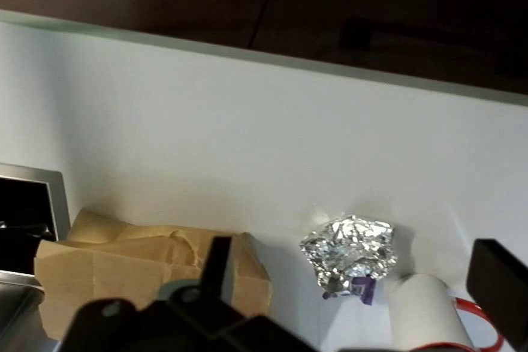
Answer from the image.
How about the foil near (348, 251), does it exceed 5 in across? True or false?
False
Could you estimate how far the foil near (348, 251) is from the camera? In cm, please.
The foil near (348, 251) sits about 48.7 cm away.
